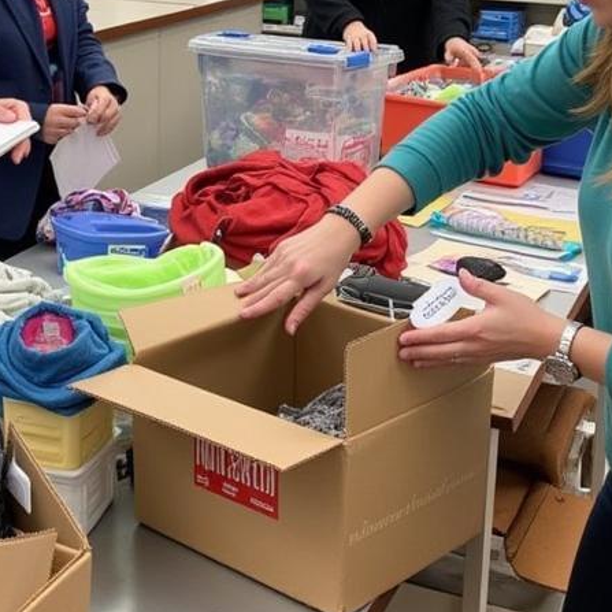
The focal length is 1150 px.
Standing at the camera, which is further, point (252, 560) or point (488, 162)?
point (488, 162)

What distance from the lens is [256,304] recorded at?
139 cm

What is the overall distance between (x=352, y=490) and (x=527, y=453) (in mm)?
1249

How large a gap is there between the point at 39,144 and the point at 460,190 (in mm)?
949

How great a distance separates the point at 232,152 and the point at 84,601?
5.94ft

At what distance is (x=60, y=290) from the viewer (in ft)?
6.10

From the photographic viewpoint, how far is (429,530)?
4.46 feet

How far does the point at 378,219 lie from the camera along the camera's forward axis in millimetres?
1503

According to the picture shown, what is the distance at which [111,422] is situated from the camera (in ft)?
4.36

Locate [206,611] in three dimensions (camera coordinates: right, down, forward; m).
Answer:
(-0.11, 0.32, 1.23)

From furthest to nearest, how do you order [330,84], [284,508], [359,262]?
[330,84]
[359,262]
[284,508]

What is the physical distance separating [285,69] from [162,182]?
0.43 metres

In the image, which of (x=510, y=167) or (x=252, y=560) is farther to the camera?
(x=510, y=167)

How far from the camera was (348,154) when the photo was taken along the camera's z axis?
8.16 feet

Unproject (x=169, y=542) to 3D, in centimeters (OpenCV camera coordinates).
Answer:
(-16, 27, 133)

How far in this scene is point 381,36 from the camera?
362cm

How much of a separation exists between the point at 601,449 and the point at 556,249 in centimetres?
52

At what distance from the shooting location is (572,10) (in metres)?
3.13

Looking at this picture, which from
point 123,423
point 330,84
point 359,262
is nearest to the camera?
point 123,423

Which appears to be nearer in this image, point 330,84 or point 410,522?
point 410,522

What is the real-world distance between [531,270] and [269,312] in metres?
0.84

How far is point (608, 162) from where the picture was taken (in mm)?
1229

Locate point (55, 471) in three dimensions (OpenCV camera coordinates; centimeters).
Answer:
(-28, 18, 127)
